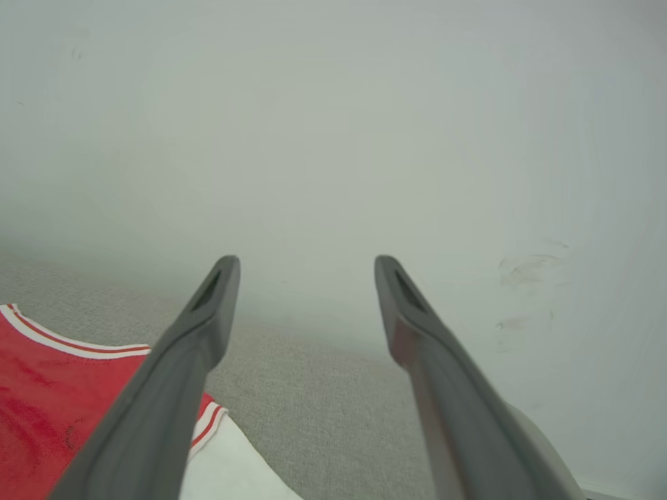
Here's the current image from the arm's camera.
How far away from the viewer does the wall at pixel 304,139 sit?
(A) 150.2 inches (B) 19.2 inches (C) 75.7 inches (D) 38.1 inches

(B) 19.2 inches

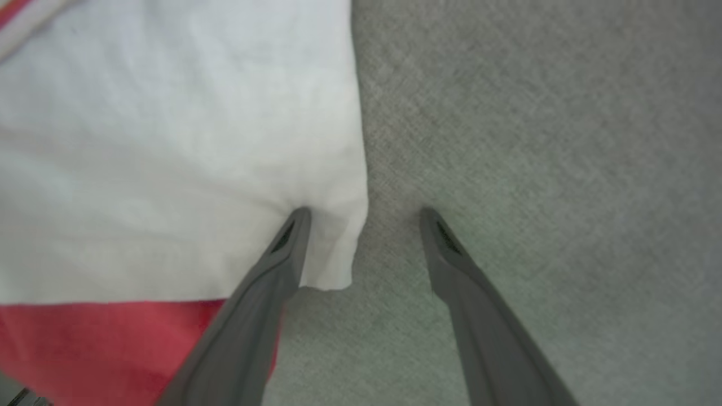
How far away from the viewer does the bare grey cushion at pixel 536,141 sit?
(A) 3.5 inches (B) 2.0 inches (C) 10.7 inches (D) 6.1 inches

(A) 3.5 inches

